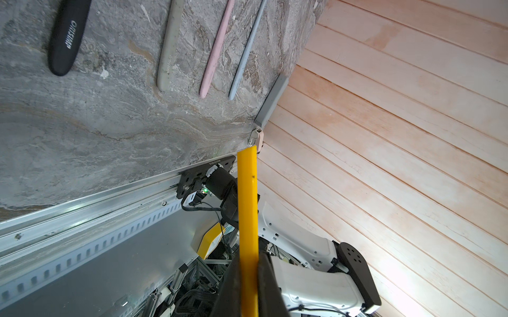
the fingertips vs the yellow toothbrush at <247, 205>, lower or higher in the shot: lower
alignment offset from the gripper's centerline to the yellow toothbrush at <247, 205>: 0.1 centimeters left, 3.2 centimeters up
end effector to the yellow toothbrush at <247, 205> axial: 0.5 centimeters
